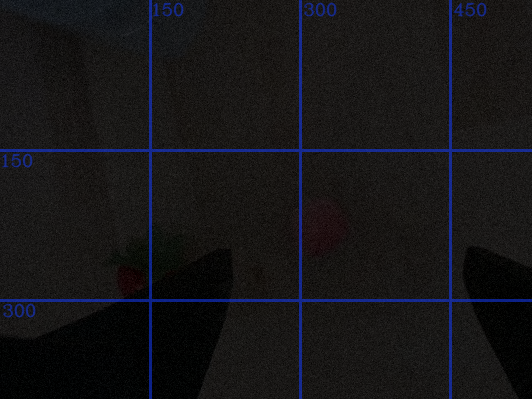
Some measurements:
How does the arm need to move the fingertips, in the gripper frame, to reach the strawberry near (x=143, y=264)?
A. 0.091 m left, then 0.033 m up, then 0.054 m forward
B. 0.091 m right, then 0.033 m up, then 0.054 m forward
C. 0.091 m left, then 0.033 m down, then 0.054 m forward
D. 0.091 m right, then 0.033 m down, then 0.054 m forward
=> C. 0.091 m left, then 0.033 m down, then 0.054 m forward
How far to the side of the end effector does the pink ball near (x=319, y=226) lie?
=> 0.007 m left.
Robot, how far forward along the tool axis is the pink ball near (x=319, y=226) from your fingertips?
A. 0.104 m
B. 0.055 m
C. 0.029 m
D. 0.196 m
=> B. 0.055 m
